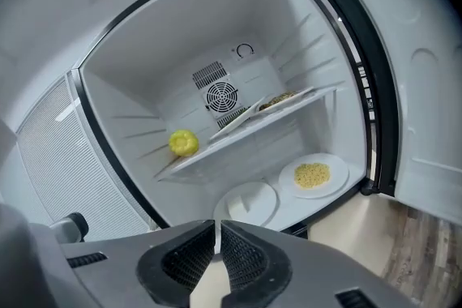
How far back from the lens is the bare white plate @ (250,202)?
Its depth is about 27.3 centimetres.
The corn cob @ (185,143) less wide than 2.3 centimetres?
No
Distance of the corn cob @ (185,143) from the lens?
The depth is 19.5 centimetres.
